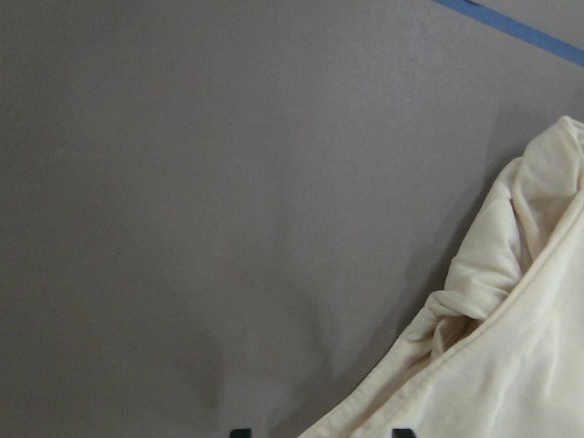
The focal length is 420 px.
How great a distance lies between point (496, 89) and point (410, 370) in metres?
0.150

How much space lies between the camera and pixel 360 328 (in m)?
0.190

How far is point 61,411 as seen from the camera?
15.8 cm

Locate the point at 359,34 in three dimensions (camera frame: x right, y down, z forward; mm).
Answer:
(33, -92, 207)

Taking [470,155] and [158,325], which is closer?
[158,325]

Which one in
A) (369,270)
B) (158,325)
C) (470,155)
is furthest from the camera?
(470,155)

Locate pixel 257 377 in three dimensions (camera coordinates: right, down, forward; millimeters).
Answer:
(-14, 65, 177)

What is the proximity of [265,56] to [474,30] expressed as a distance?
0.374 feet

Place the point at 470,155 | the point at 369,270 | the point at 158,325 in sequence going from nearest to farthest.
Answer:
the point at 158,325, the point at 369,270, the point at 470,155

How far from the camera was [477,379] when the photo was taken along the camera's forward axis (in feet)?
0.603

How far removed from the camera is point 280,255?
0.609 feet

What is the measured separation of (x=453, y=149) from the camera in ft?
0.699

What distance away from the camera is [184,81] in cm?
18.4

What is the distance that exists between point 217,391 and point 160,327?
35mm

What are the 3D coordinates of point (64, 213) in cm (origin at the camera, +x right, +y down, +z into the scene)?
(-9.0, -0.3, 16.7)

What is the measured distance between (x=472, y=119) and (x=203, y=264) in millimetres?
152

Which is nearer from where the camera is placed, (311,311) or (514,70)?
(311,311)

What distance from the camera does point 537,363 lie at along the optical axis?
0.622 feet

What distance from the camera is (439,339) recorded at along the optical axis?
7.39 inches

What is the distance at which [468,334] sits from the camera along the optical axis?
0.189m

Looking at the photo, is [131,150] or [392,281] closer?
[131,150]

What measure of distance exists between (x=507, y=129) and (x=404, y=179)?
68 mm

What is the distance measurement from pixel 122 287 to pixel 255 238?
2.23 inches
